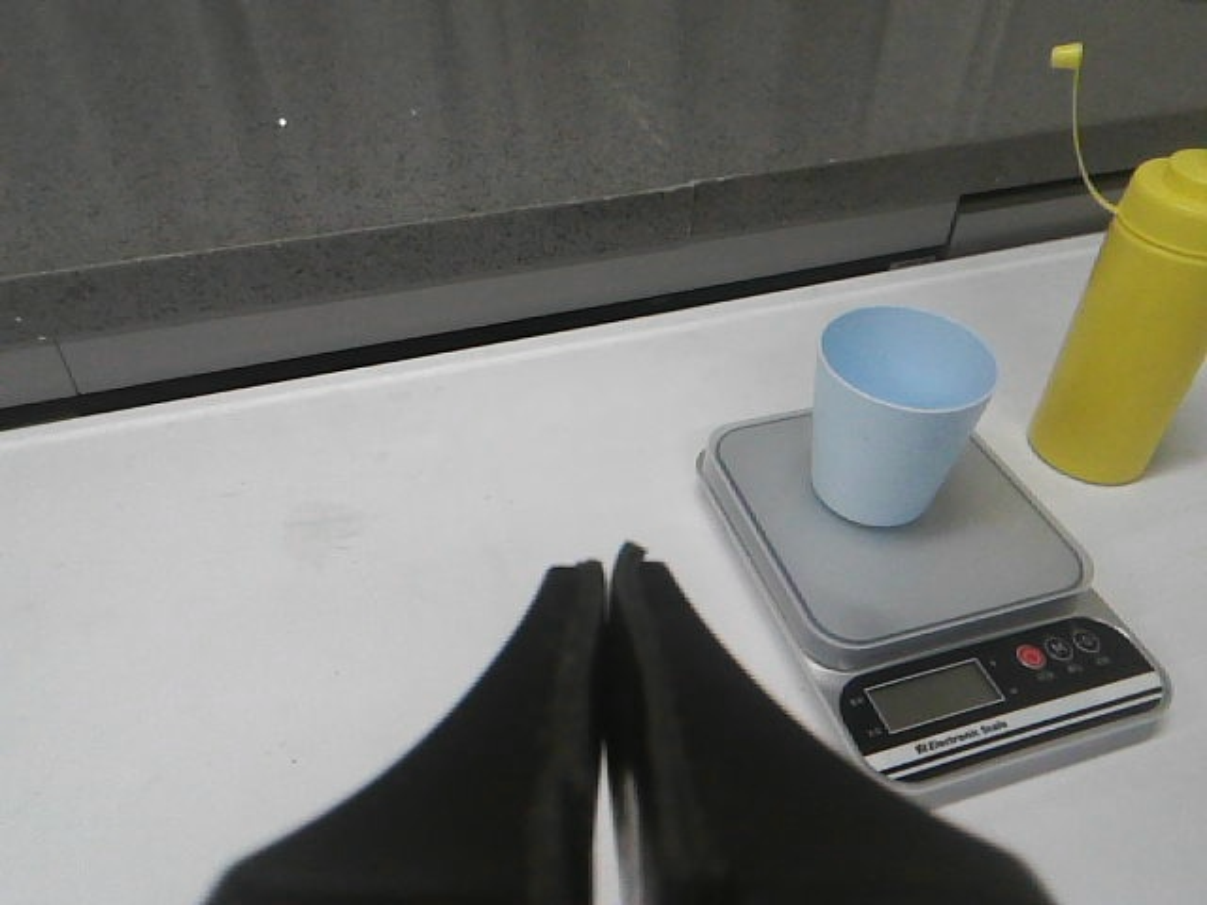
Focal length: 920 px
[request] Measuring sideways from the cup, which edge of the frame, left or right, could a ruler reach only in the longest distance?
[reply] Left
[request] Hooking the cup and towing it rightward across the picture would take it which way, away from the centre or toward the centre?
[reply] Away from the centre
